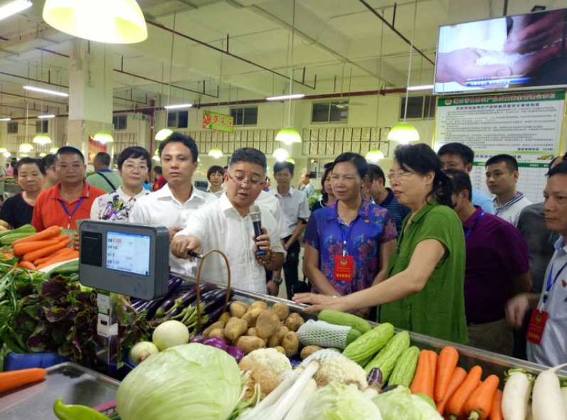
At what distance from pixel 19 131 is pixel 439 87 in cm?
2358

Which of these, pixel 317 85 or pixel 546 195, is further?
pixel 317 85

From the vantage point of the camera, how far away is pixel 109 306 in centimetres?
123

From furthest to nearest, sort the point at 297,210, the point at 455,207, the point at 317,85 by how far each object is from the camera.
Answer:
the point at 317,85
the point at 297,210
the point at 455,207

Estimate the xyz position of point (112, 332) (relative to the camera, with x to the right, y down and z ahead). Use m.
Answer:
(-0.55, 0.40, 1.25)

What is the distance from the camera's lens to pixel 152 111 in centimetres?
1672

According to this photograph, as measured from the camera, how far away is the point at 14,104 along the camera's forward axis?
62.7 feet

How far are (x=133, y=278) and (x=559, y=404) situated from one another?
4.10 feet

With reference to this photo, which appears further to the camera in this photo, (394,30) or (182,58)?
(182,58)

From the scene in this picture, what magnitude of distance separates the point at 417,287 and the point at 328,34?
25.9 ft

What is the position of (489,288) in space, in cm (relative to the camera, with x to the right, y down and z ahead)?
(127, 48, 238)

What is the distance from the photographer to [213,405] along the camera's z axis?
0.90 metres

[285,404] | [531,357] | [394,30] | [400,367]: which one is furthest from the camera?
[394,30]

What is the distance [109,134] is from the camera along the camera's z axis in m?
9.23

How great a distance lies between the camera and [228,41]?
873cm

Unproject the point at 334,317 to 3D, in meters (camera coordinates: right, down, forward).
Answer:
(0.21, 0.44, 1.60)

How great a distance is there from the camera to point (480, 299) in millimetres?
2371

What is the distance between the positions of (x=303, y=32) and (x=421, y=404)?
7689 millimetres

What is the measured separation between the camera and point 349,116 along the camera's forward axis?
13.0m

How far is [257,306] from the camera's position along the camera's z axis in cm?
169

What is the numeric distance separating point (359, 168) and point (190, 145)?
118 cm

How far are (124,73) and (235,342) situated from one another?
488 inches

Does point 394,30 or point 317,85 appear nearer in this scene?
point 394,30
